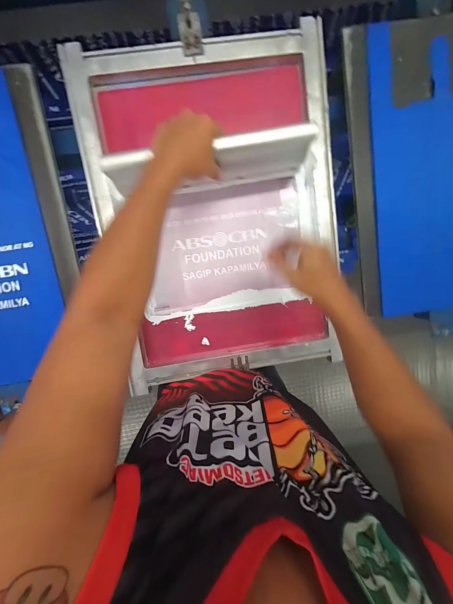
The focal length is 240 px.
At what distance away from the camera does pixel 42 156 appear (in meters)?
0.476

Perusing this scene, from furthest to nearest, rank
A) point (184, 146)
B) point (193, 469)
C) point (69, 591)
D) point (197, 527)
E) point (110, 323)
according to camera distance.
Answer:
1. point (184, 146)
2. point (110, 323)
3. point (193, 469)
4. point (197, 527)
5. point (69, 591)

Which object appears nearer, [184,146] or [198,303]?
[184,146]

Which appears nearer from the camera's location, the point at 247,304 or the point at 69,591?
the point at 69,591

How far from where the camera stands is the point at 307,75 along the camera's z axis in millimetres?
464

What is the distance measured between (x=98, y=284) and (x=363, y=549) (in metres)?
0.319

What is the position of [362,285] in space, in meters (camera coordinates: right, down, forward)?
(0.312, -0.039, 0.559)

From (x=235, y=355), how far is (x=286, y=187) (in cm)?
37.8

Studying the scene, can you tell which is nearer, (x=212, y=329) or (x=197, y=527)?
(x=197, y=527)

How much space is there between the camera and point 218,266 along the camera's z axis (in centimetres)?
52.8

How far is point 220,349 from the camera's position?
55.3cm

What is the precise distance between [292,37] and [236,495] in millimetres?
722

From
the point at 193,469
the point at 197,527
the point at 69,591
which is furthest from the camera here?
the point at 193,469

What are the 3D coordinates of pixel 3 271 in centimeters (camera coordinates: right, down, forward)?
(-45.9, -6.2, 50.2)

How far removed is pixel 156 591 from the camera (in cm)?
13.7

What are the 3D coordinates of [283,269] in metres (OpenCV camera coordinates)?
(0.084, -0.048, 0.361)

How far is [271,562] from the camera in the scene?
0.169 metres

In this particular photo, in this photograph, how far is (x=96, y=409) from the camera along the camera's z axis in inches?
8.26

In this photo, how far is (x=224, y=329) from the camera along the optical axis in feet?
1.793

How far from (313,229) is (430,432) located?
0.393 meters

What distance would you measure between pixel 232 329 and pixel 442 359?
166.4 centimetres

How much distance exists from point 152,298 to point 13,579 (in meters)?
0.432

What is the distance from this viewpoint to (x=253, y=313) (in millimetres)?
549
